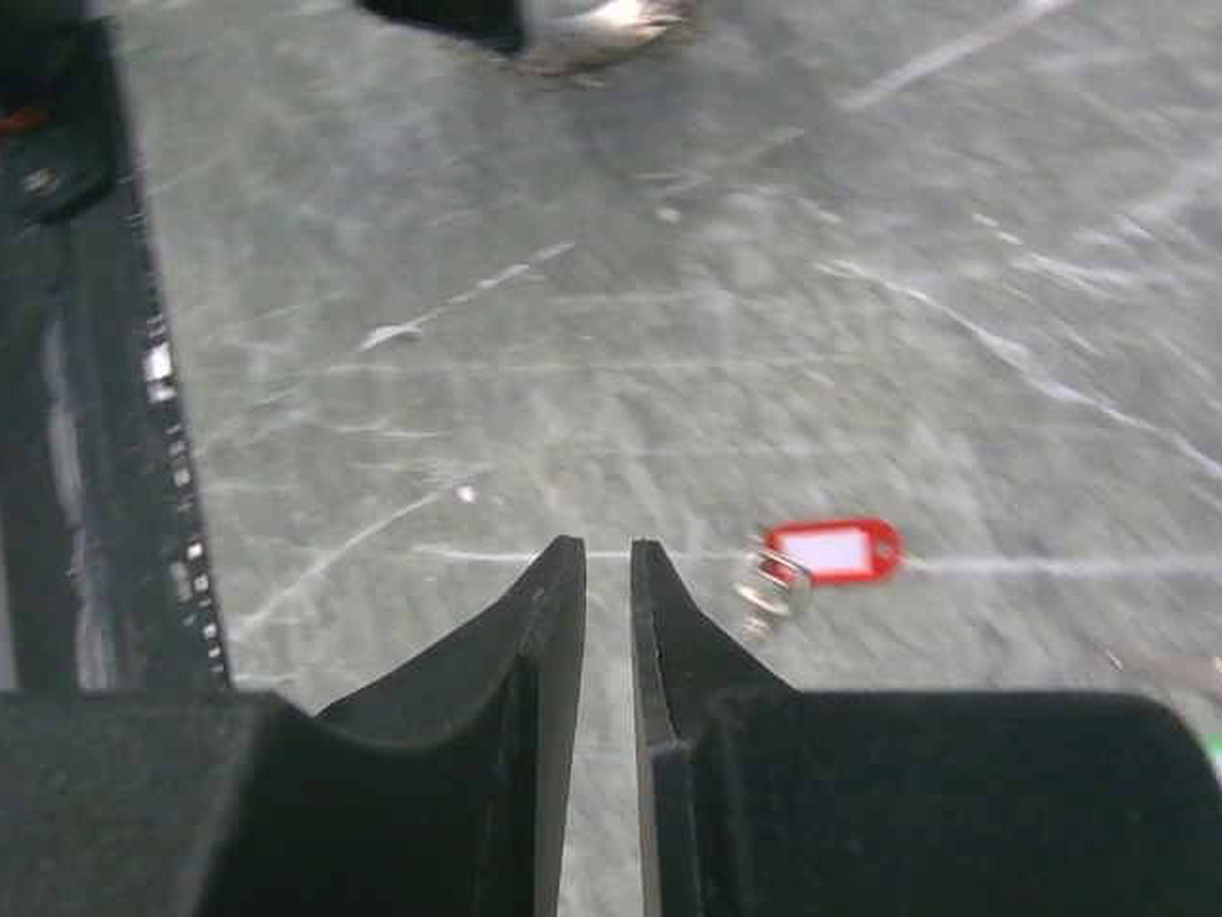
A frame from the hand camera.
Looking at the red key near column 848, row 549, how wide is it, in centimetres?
Around 2.2 cm, I'd say.
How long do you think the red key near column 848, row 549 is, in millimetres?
Somewhere around 44 mm.
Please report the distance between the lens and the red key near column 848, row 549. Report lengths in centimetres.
The depth is 29.4 cm.
